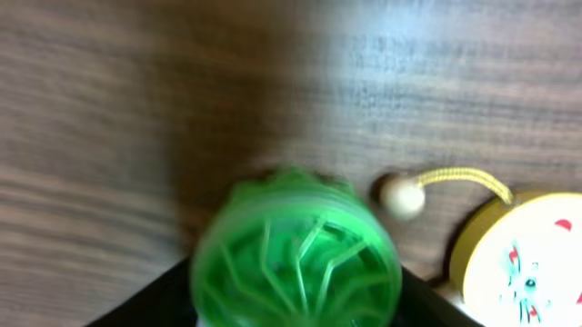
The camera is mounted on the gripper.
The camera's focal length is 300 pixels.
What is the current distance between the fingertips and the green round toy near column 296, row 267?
Around 3.0 centimetres to the green round toy near column 296, row 267.
